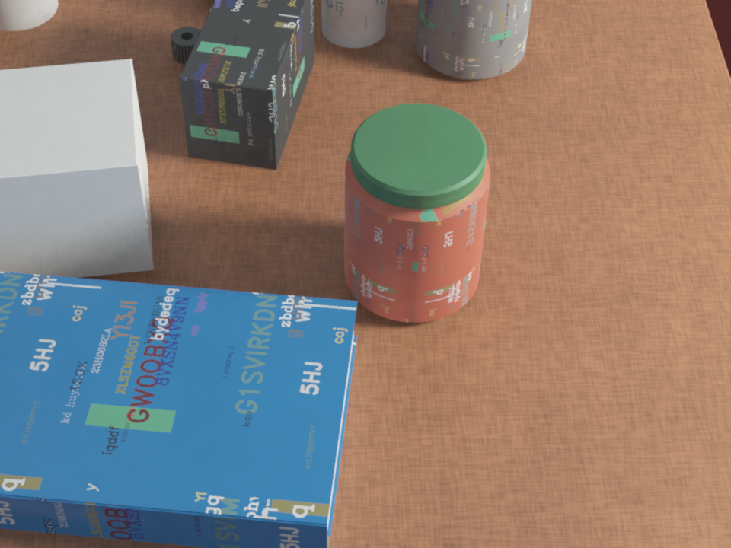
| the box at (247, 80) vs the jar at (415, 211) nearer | the jar |
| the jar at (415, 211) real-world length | 13.8cm |
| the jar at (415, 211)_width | 8.6cm |
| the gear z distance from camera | 103.3cm |
